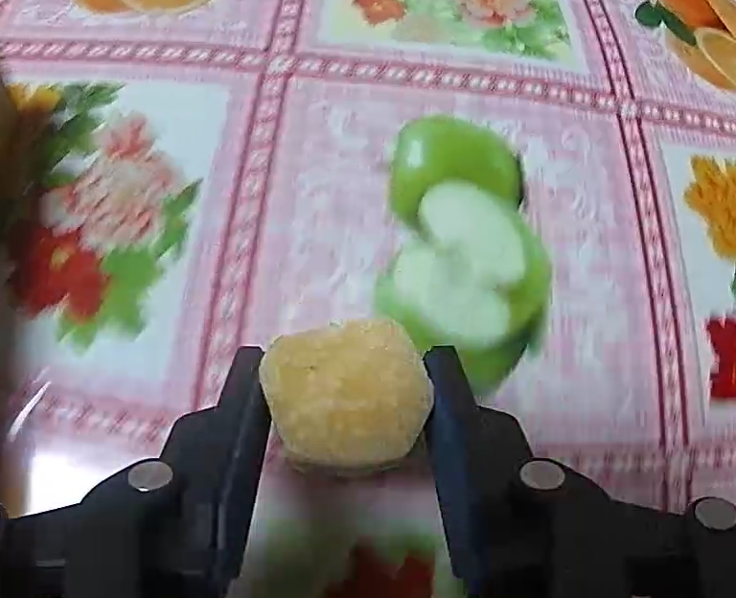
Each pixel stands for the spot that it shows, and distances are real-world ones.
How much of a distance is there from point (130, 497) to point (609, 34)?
22.4 cm

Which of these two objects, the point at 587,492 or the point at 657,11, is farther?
the point at 657,11

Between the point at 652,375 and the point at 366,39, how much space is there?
142 mm

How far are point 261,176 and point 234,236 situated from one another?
0.067 ft

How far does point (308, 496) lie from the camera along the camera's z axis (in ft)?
0.436

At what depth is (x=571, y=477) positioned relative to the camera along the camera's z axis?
0.268ft

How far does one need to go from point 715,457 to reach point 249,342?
0.436ft

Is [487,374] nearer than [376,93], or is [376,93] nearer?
[487,374]

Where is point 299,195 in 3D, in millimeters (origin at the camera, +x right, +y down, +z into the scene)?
(-19, -29, 164)

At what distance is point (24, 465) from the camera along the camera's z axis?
0.126 metres

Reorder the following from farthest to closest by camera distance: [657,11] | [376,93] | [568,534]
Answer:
1. [657,11]
2. [376,93]
3. [568,534]

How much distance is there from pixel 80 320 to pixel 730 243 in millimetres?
201

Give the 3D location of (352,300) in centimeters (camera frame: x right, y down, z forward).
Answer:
(-0.4, 0.0, 15.3)

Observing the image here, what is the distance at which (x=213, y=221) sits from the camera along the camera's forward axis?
15.8 centimetres

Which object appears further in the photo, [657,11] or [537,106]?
[657,11]

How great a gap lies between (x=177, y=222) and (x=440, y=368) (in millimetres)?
86

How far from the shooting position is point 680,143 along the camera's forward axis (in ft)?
0.608

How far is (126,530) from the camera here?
0.231 ft

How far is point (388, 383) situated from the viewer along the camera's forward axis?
10.5 centimetres

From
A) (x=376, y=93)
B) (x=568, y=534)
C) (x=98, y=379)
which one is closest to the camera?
(x=568, y=534)

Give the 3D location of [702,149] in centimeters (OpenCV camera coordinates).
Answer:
(12.3, -5.0, 18.5)

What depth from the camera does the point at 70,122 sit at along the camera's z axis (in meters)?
0.165

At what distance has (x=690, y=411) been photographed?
0.487 feet
